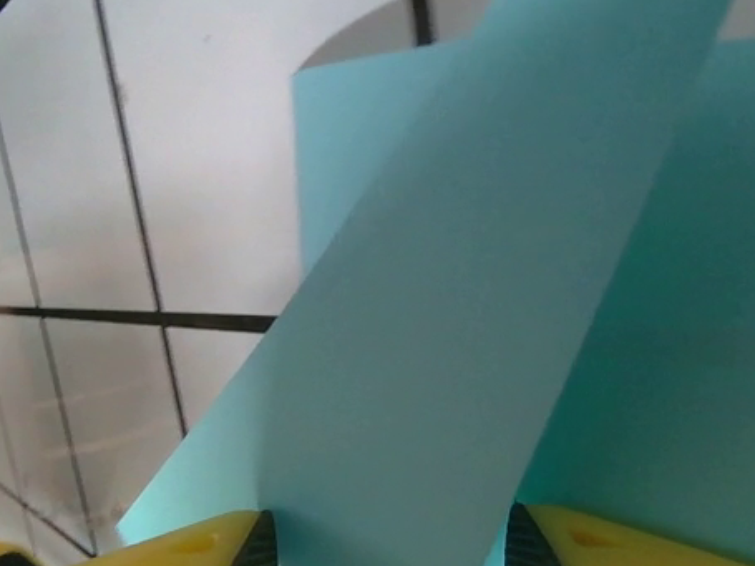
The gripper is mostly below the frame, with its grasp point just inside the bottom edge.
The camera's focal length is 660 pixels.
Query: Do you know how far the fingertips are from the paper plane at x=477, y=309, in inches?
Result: Around 1.4 inches, I'd say.
